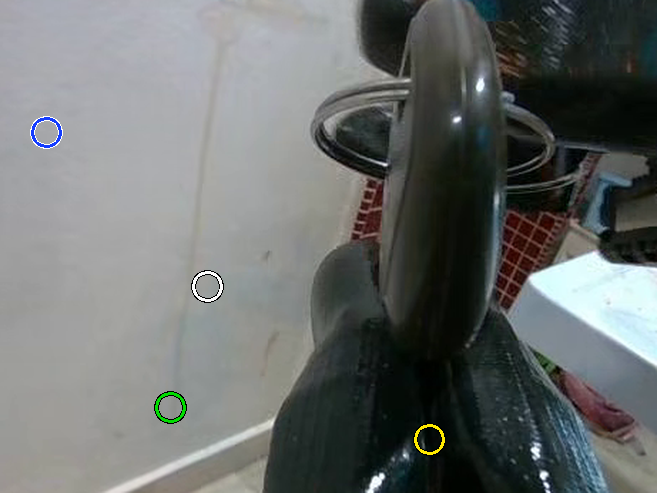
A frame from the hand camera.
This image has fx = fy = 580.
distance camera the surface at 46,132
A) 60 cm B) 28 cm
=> A
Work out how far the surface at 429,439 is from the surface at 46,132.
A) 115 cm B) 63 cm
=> B
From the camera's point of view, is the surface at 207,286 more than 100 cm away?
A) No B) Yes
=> A
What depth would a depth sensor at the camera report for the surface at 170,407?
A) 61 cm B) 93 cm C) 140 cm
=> B
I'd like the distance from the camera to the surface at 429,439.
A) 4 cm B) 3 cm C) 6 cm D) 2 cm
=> C
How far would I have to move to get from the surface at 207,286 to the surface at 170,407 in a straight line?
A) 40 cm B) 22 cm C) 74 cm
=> B
